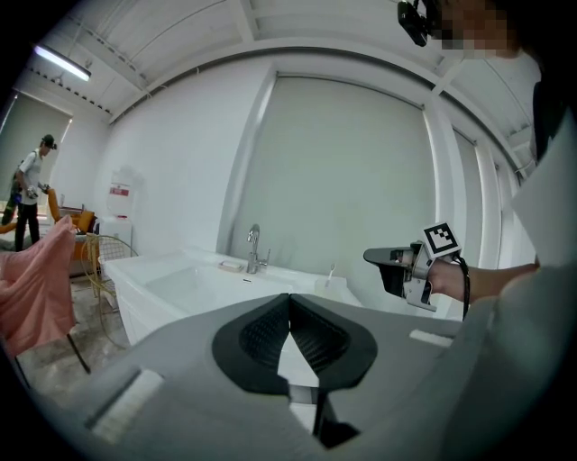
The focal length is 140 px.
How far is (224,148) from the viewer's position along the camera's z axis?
0.765 meters

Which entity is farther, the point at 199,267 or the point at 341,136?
the point at 341,136

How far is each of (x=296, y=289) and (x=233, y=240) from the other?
54.4 centimetres

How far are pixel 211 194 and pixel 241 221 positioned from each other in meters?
0.261

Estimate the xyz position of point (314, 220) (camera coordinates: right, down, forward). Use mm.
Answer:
(160, -62, 861)

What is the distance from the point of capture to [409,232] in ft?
2.661

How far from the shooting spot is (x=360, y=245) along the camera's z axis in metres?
0.838

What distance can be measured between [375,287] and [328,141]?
109.9cm

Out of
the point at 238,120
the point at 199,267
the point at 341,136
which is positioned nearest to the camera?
the point at 199,267

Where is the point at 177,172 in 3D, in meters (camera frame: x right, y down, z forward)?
(-0.840, -0.432, 0.807)

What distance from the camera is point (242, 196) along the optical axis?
35.51 inches

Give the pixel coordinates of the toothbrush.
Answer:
[329, 270]

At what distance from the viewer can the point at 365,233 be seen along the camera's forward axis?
0.837 m

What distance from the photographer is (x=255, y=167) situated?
90.2 centimetres

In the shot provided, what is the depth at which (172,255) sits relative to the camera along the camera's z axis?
649 millimetres

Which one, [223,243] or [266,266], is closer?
[266,266]

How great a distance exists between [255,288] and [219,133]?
102.4 cm

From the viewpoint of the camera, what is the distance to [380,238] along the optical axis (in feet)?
2.718
